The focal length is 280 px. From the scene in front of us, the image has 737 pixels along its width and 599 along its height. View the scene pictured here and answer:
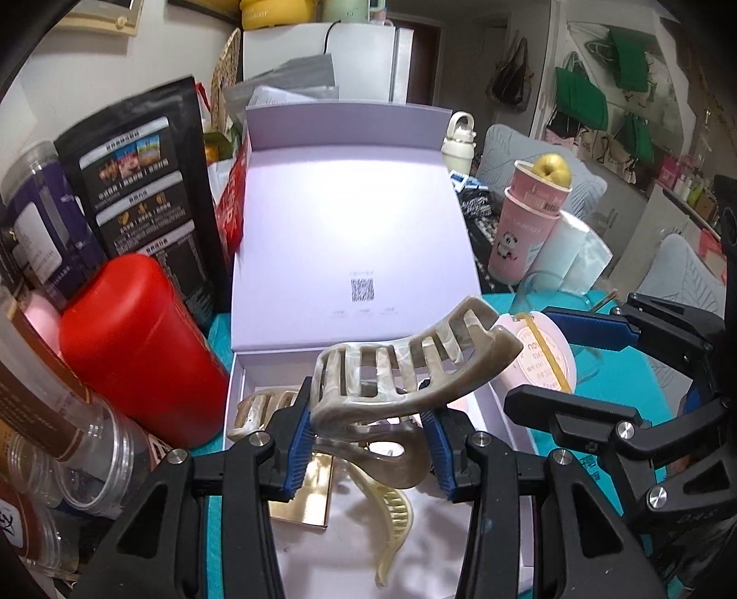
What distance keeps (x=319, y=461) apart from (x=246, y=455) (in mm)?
122

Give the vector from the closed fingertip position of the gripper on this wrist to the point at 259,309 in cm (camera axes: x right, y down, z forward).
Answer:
(-8.8, -3.7, 8.9)

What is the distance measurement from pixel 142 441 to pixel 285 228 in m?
0.210

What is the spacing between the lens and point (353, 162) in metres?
0.271

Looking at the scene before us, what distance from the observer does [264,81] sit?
32.3 centimetres

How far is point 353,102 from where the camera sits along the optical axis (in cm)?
23.5

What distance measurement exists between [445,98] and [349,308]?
11.377 feet

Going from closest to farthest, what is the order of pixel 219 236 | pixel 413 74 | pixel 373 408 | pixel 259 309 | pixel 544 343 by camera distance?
pixel 373 408, pixel 544 343, pixel 259 309, pixel 219 236, pixel 413 74

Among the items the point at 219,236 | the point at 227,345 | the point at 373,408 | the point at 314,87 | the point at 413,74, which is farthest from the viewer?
the point at 413,74

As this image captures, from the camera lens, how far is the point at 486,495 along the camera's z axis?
55 millimetres

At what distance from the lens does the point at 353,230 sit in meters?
0.248

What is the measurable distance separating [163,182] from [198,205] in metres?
0.043

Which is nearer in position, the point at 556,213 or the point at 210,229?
the point at 210,229

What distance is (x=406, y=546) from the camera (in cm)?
16.0

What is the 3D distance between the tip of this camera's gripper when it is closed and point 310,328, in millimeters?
103

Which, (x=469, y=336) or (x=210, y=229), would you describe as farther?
(x=210, y=229)

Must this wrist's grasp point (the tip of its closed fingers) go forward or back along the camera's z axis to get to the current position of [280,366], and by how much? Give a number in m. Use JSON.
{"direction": "forward", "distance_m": 0.098}

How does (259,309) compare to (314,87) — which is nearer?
(259,309)

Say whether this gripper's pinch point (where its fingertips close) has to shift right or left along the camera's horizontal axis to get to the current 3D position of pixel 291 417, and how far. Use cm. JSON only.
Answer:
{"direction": "left", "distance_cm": 2.6}

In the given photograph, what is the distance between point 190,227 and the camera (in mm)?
214

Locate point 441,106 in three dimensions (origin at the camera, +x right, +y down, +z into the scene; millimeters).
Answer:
(885, -2447, 2640)

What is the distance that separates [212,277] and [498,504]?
29.7 centimetres

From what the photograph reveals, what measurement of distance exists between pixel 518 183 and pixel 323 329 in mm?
300

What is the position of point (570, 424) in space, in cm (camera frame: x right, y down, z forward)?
(6.9, 3.8, 7.2)

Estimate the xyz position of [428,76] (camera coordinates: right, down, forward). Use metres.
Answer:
(0.758, -2.912, 2.533)

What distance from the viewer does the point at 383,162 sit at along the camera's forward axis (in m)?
0.276

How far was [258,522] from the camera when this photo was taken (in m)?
0.047
